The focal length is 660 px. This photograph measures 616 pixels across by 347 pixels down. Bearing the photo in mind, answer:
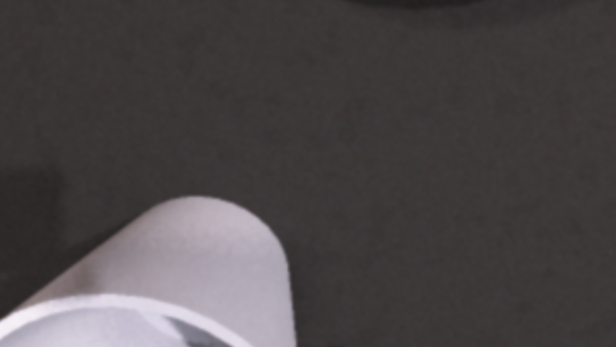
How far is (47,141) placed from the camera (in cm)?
21.3

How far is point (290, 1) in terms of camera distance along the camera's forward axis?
191mm

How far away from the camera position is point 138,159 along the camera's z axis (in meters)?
0.213

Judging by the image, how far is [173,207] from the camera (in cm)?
20.5

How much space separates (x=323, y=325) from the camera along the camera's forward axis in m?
0.231

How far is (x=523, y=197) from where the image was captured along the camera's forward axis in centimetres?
20.7

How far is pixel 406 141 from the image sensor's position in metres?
0.203
